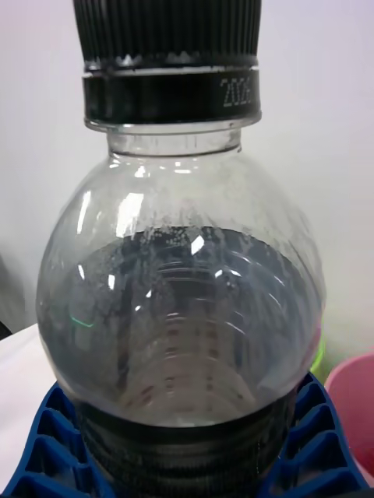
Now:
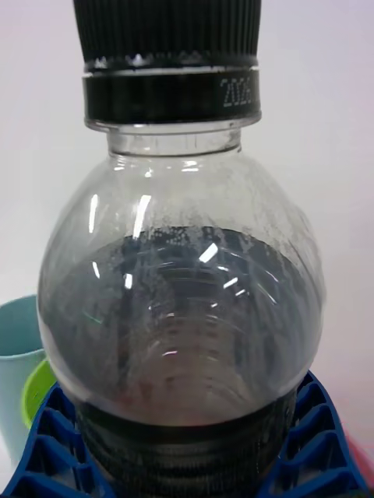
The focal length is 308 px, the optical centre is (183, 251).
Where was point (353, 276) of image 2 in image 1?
out of view
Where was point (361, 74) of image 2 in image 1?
out of view
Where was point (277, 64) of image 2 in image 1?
out of view
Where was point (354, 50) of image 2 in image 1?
out of view
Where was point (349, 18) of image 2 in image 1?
out of view
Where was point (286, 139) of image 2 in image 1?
out of view
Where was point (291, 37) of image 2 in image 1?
out of view
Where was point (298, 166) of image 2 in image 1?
out of view
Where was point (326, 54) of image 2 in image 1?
out of view
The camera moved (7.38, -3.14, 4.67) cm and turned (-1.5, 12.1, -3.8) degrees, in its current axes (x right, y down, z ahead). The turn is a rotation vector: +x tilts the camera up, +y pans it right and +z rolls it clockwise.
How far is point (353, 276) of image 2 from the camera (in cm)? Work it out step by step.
In image 1: out of view, so can't triangulate
Depth by eye ≈ 38.1 cm
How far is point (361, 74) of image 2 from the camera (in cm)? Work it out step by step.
In image 1: out of view, so can't triangulate
Depth by eye ≈ 32.1 cm
